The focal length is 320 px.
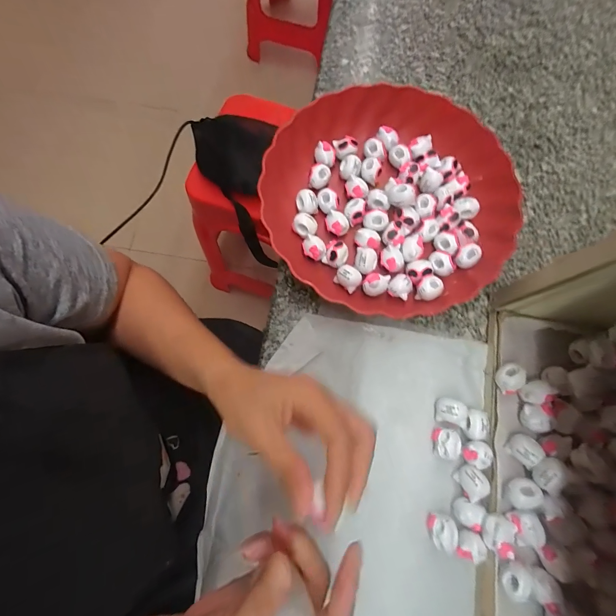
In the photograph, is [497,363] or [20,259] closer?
[20,259]

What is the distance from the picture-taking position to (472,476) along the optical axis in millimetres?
264

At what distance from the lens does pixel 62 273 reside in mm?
215

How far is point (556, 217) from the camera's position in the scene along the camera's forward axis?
0.350m

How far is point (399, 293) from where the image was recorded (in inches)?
11.80

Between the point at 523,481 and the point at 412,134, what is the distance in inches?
13.78

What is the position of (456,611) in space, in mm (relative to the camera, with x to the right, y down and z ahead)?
(124, 252, 263)

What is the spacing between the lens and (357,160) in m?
0.339

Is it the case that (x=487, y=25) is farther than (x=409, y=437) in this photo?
Yes

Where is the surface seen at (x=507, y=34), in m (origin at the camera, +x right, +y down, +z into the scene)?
(0.265, -0.363, 0.421)

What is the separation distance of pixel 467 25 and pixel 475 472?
539mm

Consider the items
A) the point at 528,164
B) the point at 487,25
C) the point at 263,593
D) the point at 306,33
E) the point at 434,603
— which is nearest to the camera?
the point at 263,593

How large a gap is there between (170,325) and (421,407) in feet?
0.769

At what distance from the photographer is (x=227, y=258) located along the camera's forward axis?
1076 mm

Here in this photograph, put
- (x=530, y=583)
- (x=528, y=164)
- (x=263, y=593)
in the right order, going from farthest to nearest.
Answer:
(x=528, y=164), (x=530, y=583), (x=263, y=593)

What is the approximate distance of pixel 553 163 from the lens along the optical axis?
1.204ft

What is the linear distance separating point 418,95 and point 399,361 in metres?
0.273

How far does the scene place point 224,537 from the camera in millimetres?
274

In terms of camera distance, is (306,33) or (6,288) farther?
(306,33)

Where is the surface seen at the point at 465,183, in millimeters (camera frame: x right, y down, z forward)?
(166, -131, 333)

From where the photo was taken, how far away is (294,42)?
1.409m

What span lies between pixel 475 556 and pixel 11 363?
1.115 ft

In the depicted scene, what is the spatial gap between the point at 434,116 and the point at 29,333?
394mm
